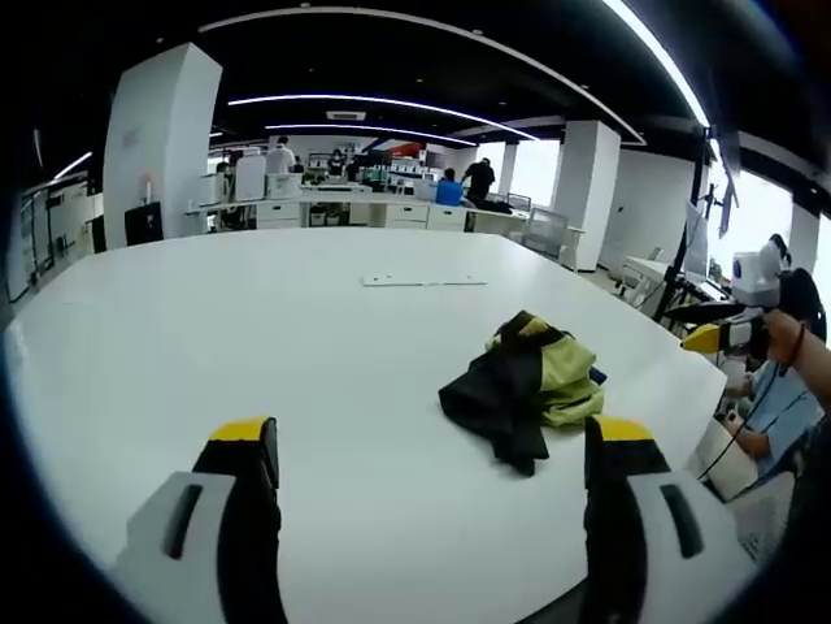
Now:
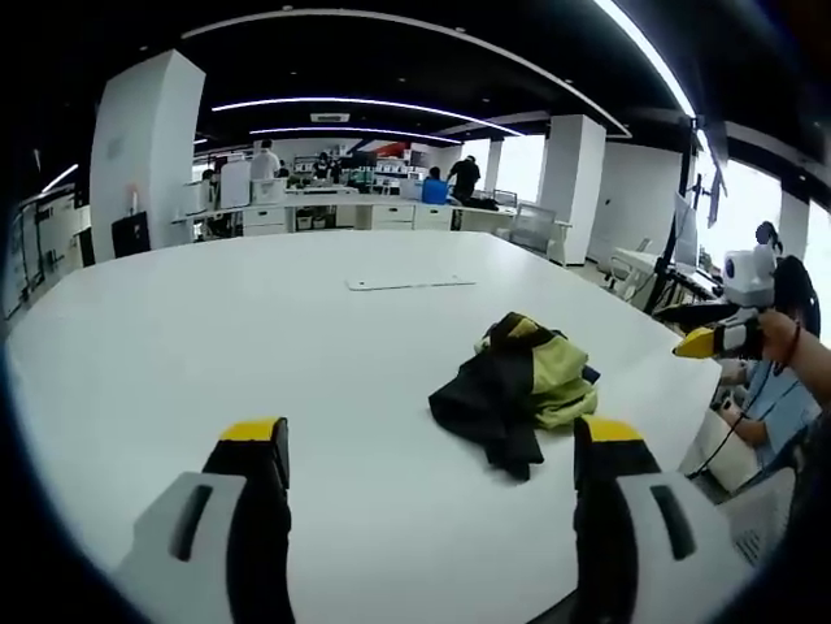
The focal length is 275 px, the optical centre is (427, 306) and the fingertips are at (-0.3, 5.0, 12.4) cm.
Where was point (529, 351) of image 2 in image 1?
[538, 350]
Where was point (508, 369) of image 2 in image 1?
[518, 367]
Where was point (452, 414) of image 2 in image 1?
[461, 408]
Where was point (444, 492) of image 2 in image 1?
[450, 484]
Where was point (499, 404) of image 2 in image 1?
[509, 402]
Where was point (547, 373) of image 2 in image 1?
[555, 372]
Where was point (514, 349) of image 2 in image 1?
[524, 347]
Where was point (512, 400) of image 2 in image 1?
[521, 398]
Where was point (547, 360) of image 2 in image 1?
[556, 359]
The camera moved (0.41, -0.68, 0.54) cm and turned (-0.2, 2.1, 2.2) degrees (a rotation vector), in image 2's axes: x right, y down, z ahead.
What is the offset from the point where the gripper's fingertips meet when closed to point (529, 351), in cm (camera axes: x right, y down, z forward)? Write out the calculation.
In image 1: (538, 350)
Lens distortion: small
Without the rotation = (538, 350) rotated by (0.2, -2.1, -2.2) degrees = (528, 344)
Shift in y = 344 - 351 = -7 px, too small to triangulate
Depth by eye ≈ 29.1 cm
Right of the camera ≈ 11.4 cm
Down from the camera ≈ 5.1 cm
From the fingertips = (right, down, depth) - fingertips = (11.4, 5.1, 29.1) - (-0.3, 5.0, 12.4) = (11.7, 0.1, 16.7) cm
Would closing now pinch that exact spot? no
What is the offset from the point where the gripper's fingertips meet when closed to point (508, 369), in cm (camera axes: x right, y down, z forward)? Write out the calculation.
In image 1: (518, 367)
Lens distortion: small
Without the rotation = (518, 367) rotated by (0.2, -2.1, -2.2) degrees = (509, 362)
Shift in y = 362 - 369 = -7 px, too small to triangulate
Depth by eye ≈ 27.8 cm
Right of the camera ≈ 8.6 cm
Down from the camera ≈ 6.7 cm
From the fingertips = (right, down, depth) - fingertips = (8.6, 6.7, 27.8) - (-0.3, 5.0, 12.4) = (8.9, 1.7, 15.4) cm
Would closing now pinch that exact spot? no
